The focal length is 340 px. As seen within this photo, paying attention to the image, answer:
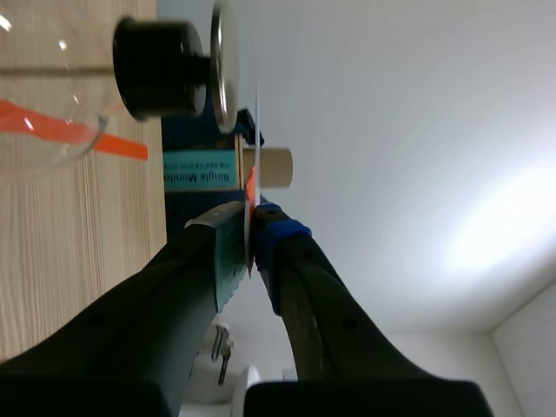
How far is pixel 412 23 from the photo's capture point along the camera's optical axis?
0.858 metres

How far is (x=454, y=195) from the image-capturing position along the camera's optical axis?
52.00 inches

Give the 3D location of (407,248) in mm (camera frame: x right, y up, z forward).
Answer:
(581, -199, 1596)

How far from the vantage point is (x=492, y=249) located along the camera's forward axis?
5.227 ft

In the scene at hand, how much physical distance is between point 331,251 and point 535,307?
133.1 centimetres

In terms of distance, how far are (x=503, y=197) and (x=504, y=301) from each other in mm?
1012

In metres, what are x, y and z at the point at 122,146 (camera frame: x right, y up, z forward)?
(-0.180, 0.068, 0.379)

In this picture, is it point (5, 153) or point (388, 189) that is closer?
point (5, 153)

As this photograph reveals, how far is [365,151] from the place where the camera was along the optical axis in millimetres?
1164

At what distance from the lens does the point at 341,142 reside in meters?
1.138

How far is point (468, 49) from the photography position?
905 millimetres

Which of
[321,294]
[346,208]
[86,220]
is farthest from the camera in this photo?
[346,208]

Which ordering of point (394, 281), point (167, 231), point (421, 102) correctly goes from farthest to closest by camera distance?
point (394, 281) → point (421, 102) → point (167, 231)

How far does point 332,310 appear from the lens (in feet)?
0.229

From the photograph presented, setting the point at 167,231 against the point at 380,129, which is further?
the point at 380,129

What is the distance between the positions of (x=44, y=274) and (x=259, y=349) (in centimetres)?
238.8

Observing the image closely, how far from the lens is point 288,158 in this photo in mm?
645

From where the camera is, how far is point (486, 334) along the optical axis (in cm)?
233.4

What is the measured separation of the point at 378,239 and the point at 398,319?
0.921m

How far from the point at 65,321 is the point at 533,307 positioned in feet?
7.887

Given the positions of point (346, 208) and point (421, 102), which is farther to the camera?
point (346, 208)

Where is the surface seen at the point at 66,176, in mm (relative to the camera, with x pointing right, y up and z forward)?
(-177, 24, 275)

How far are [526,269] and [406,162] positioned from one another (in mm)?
1086
